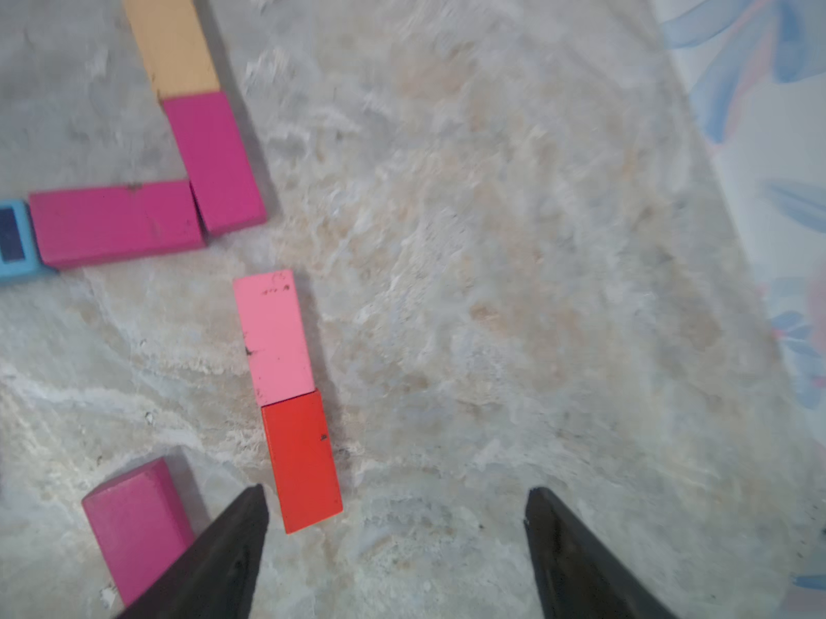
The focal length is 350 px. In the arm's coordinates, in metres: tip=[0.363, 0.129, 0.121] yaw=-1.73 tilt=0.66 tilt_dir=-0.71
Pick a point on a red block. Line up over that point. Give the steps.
Red block: pixel (303, 461)
Going straight down, the gripper lands at: (331, 420)
Gap right in the image ≈ -0.017 m
Gap up in the image ≈ -0.016 m
Image right, in the arm's axes = (cos(yaw), sin(yaw)) = (cos(-1.73), sin(-1.73)) = (-0.159, -0.987)
Image up, in the arm's axes = (-sin(yaw), cos(yaw)) = (0.987, -0.159)
Move = gap right × image right + gap up × image up = -0.017 × (-0.159, -0.987) + (-0.016) × (0.987, -0.159) = (-0.013, 0.019) m
Goal = tip + move = (0.363, 0.129) + (-0.013, 0.019) = (0.350, 0.148) m
Distance to move = √((-0.013)² + 0.019²) = 0.023 m
Lined up already (within 0.02 m)? 0.023 ≥ 0.02, so no
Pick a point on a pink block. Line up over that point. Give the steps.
Pink block: pixel (275, 334)
Going straight down, the gripper lands at: (331, 420)
Gap right in the image ≈ -0.033 m
Gap up in the image ≈ 0.045 m
Image right, in the arm's axes = (cos(yaw), sin(yaw)) = (cos(-1.73), sin(-1.73)) = (-0.159, -0.987)
Image up, in the arm's axes = (-sin(yaw), cos(yaw)) = (0.987, -0.159)
Move = gap right × image right + gap up × image up = -0.033 × (-0.159, -0.987) + 0.045 × (0.987, -0.159) = (0.050, 0.025) m
Goal = tip + move = (0.363, 0.129) + (0.050, 0.025) = (0.413, 0.154) m
Distance to move = √(0.050² + 0.025²) = 0.056 m
Lined up already (within 0.02 m)? 0.056 ≥ 0.02, so no
